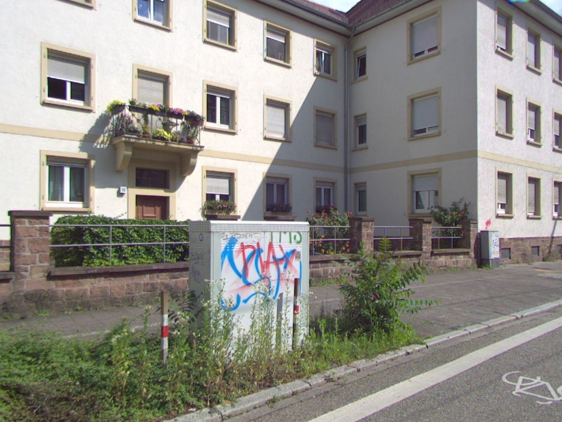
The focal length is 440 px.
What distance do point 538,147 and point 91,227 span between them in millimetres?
18395

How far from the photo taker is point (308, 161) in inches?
742

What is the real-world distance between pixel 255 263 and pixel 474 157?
44.4ft

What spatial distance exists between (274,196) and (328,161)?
332 cm

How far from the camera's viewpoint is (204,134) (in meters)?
15.7

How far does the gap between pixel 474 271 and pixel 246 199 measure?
8203mm

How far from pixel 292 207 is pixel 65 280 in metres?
11.8

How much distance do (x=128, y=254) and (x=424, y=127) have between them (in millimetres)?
16792

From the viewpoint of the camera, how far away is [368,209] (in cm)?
1973

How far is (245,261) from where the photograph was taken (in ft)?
15.7

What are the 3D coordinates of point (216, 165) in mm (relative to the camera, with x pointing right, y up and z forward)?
(-2353, 1600, 16009)

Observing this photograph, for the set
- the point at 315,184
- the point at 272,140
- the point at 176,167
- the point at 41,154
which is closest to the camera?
the point at 41,154

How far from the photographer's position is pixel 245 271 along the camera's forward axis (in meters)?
4.80

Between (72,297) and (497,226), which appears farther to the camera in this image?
(497,226)

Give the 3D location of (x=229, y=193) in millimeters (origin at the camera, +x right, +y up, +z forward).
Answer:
(-1961, 641, 16469)

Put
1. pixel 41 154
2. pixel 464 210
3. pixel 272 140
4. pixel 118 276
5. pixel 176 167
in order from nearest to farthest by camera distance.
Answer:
1. pixel 118 276
2. pixel 41 154
3. pixel 176 167
4. pixel 464 210
5. pixel 272 140

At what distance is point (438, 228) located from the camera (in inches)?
671

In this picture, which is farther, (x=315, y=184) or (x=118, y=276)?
(x=315, y=184)

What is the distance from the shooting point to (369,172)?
19.8 metres

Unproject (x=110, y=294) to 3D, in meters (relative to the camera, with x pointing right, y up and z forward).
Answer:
(-2.97, -1.39, 7.48)

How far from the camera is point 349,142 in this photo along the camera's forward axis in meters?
20.6

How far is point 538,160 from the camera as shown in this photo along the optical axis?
62.6 feet

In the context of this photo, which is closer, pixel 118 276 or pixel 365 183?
pixel 118 276
